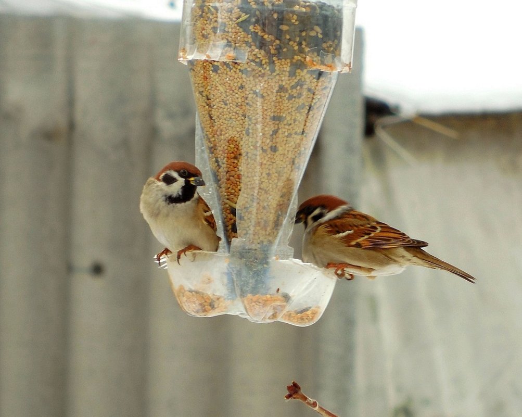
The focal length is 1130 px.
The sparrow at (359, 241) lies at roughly 0.784 m from the camera.
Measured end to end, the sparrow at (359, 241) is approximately 0.128 m.
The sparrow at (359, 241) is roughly 0.045 m across.
